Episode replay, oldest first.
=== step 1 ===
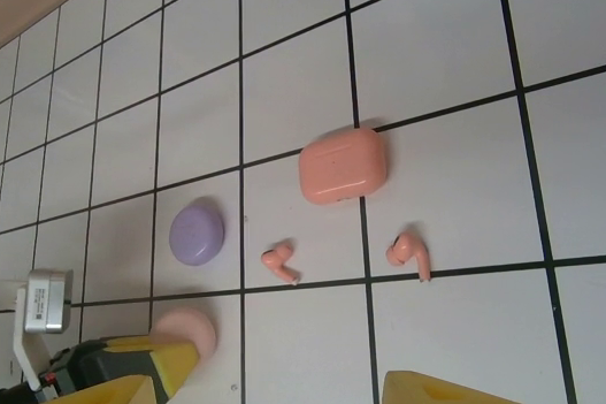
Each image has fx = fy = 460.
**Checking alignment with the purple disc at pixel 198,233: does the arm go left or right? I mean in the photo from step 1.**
left

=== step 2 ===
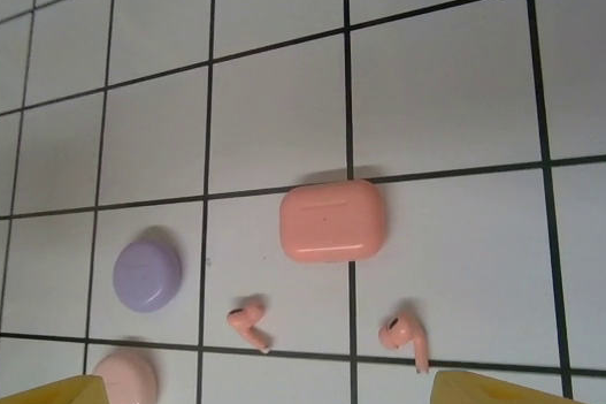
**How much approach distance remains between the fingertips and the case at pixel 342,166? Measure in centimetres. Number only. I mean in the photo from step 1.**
21.2

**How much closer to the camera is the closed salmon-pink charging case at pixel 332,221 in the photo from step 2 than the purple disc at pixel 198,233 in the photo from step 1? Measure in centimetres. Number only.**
10.8

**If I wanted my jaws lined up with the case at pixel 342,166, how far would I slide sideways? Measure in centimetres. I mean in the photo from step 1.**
5.1 right

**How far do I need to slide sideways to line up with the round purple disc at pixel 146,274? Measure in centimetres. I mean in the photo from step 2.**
7.6 left

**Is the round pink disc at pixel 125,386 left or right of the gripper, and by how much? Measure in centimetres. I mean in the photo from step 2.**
8.8 left

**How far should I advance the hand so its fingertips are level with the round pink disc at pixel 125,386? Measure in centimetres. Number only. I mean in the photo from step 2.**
14.7

